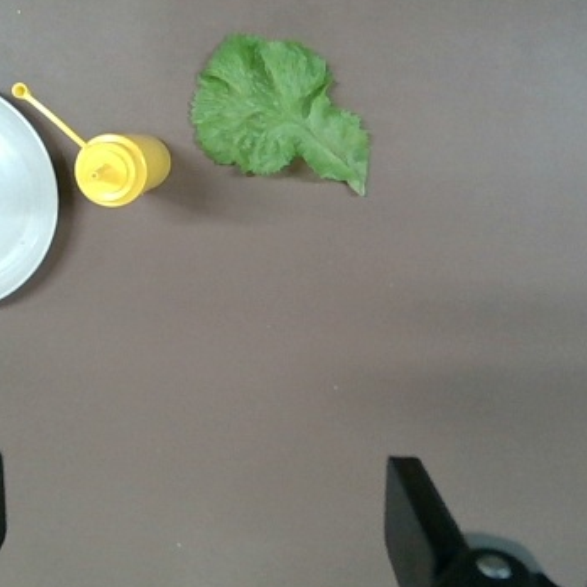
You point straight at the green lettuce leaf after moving 1.2 inches to the right and 4.6 inches up.
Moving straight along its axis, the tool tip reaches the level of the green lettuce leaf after 15.8 inches.
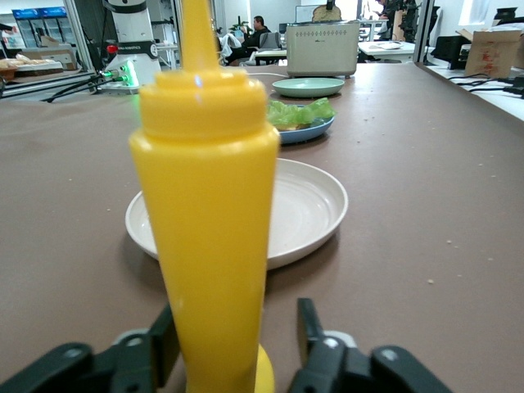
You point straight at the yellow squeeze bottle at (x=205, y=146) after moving 0.1 inches to the left and 3.2 inches up.
